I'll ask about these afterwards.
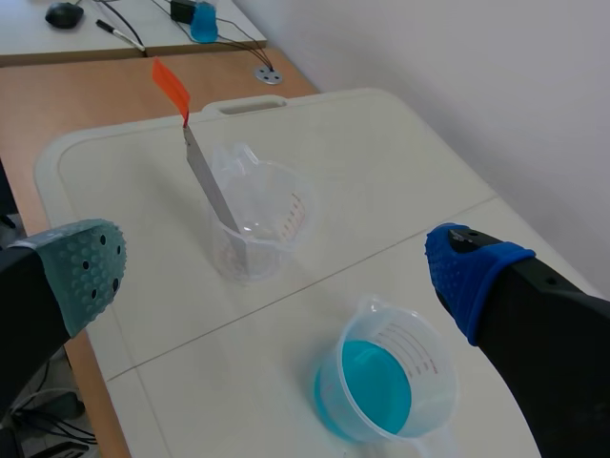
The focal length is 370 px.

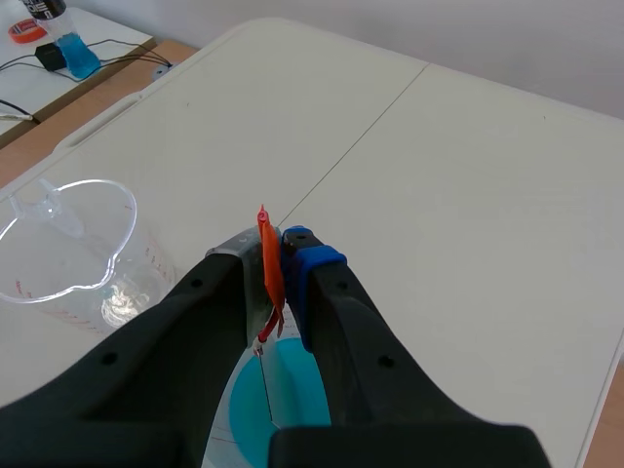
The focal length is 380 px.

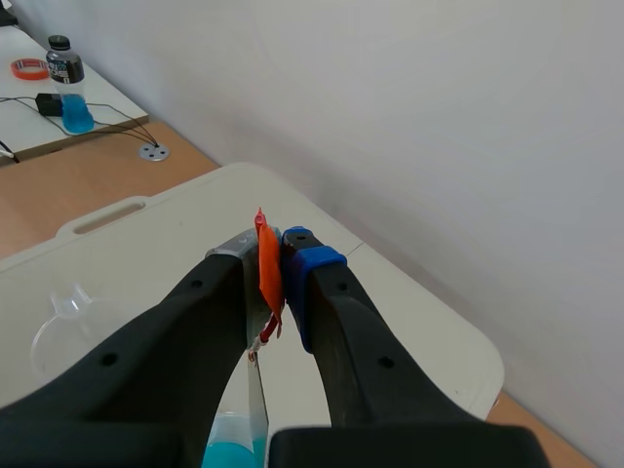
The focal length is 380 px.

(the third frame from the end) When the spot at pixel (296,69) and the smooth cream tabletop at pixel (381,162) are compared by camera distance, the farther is the spot at pixel (296,69).
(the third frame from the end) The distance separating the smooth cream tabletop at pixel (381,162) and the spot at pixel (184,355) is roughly 36.1 cm.
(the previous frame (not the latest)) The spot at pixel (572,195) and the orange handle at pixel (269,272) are 32.1 cm apart.
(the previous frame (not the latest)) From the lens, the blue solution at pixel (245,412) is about 22.9 cm away.
